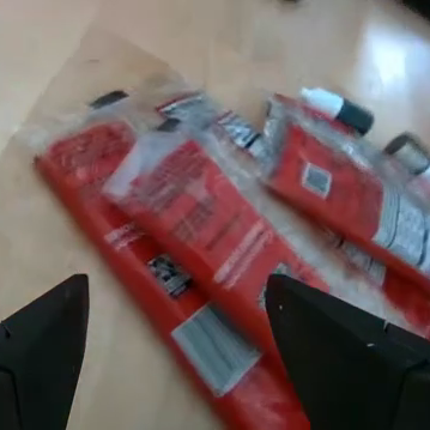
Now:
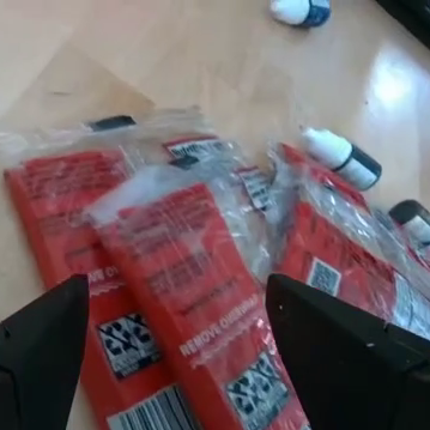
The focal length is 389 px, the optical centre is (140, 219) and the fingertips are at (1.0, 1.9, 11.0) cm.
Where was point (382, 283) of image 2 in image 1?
[371, 187]
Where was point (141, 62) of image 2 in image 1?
[155, 34]
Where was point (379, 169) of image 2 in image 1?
[371, 116]
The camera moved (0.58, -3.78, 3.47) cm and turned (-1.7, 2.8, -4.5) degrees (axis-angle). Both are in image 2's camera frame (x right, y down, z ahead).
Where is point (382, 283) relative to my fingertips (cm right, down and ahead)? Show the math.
Match in image 1: (371, 187)
Lens distortion: small
Corrected for the turn = (371, 187) rotated by (1.7, -2.8, 4.5) degrees = (349, 193)
Shift in y = 193 − 283 = -90 px
Pixels from centre = 193 − 219 = -26 px
Depth = (focal length × move down − pixels from centre × move ahead) ÷ shift = (389 × (-3.78) − (-26) × 3.47) ÷ (-90) = (-1470.42 − (-90.22)) ÷ (-90) = -1380.2 ÷ (-90) = 15.3 cm
Right of the camera = (x − centre x) × depth ÷ focal length = (382 − 140) × 15.3 ÷ 389 = 9.5 cm
Down from the camera = (y − centre y) × depth ÷ focal length = (283 − 219) × 15.3 ÷ 389 = 2.5 cm
Offset = (right, down, depth) − fingertips = (9.5, 2.5, 15.3) − (1.0, 1.9, 11.0) = (8.5, 0.6, 4.3) cm
Would the fingertips close on that exact spot? no
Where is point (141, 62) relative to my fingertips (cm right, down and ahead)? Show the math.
Match in image 1: (155, 34)
Lens distortion: small
Corrected for the turn = (155, 34) rotated by (1.7, -2.8, 4.5) degrees = (151, 21)
Shift in y = 21 − 62 = -41 px
Pixels from centre = 21 − 219 = -198 px
Depth = (focal length × move down − pixels from centre × move ahead) ÷ shift = (389 × (-3.78) − (-198) × 3.47) ÷ (-41) = (-1470.42 − (-687.06)) ÷ (-41) = -783.36 ÷ (-41) = 19.1 cm
Right of the camera = (x − centre x) × depth ÷ focal length = (141 − 140) × 19.1 ÷ 389 = 0.0 cm
Down from the camera = (y − centre y) × depth ÷ focal length = (62 − 219) × 19.1 ÷ 389 = -7.7 cm
Offset = (right, down, depth) − fingertips = (0.0, -7.7, 19.1) − (1.0, 1.9, 11.0) = (-1.0, -9.6, 8.1) cm
Would the fingertips close on that exact spot? no
